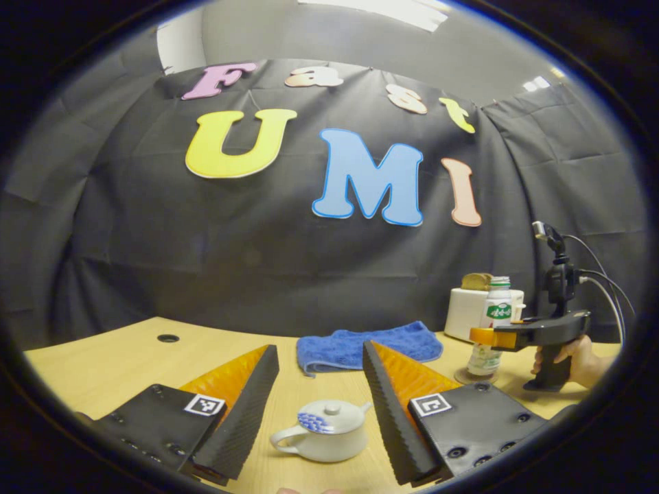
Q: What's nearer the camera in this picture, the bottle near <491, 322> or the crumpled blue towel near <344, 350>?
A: Closer: the bottle
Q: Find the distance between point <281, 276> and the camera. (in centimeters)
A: That's 58.8 centimeters.
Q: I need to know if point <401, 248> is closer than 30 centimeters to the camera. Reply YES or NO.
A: NO
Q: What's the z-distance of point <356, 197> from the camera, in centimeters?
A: About 62.1 centimeters.
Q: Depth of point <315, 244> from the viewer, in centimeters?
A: It's about 59.9 centimeters away.
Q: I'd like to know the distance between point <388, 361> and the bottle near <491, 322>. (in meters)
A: That's roughly 0.304 meters.
